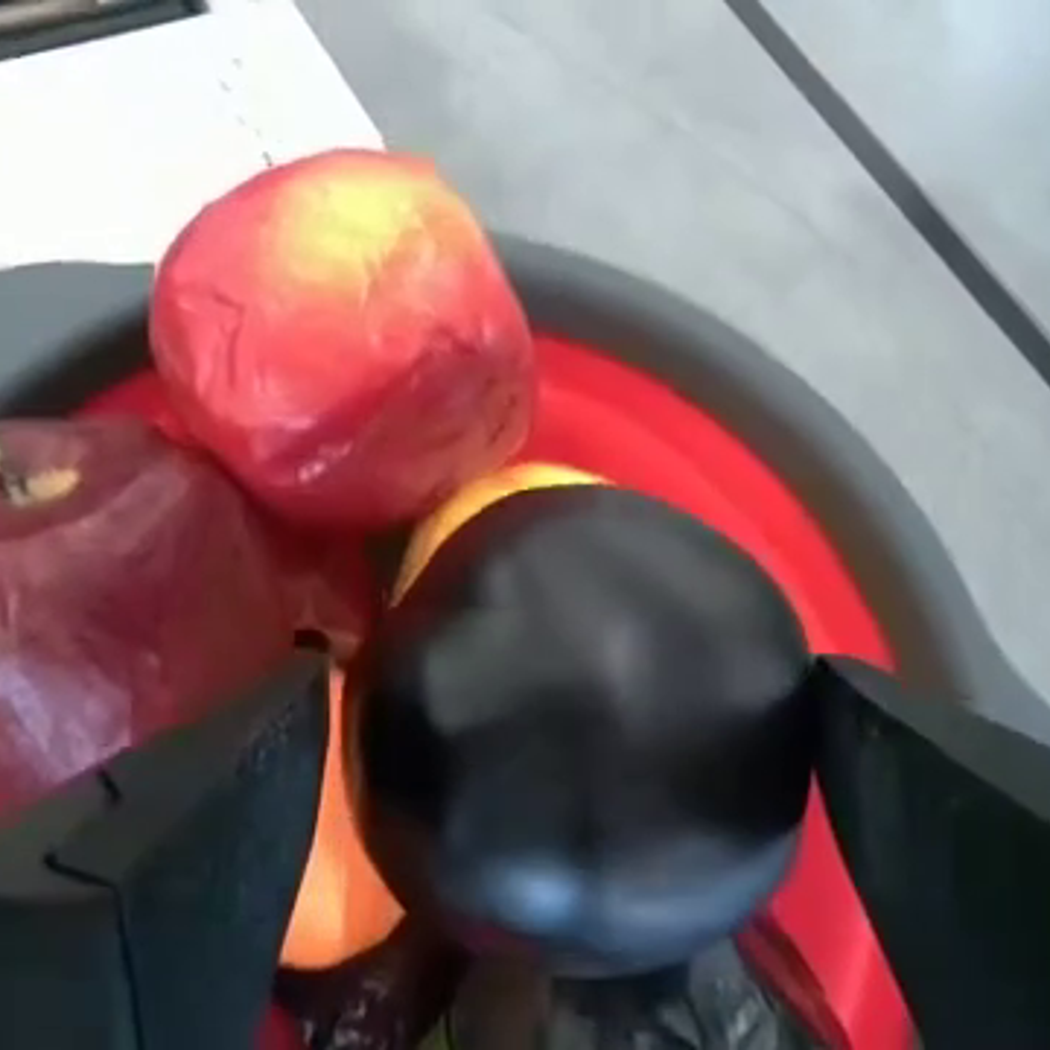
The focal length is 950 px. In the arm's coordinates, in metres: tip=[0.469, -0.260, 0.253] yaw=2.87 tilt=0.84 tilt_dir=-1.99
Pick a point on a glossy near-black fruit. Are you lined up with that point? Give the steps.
Glossy near-black fruit: pixel (581, 739)
Where the gripper would land, going straight down: (577, 693)
Offset right in the picture ~ -0.002 m
Offset up in the picture ~ -0.008 m
Picture right, in the arm's axes = (cos(yaw), sin(yaw)) = (cos(2.87), sin(2.87)) = (-0.963, 0.268)
Picture up, in the arm's axes = (-sin(yaw), cos(yaw)) = (-0.268, -0.963)
Move = offset right * picture right + offset up * picture up = -0.002 * (-0.963, 0.268) + (-0.008) * (-0.268, -0.963) = (0.004, 0.007) m
Target = tip + move = (0.469, -0.260) + (0.004, 0.007) = (0.473, -0.253) m
Length of the move = sqrt(0.004**2 + 0.007**2) = 0.008 m
Lined up (within 0.02 m)? 0.008 < 0.02, so yes
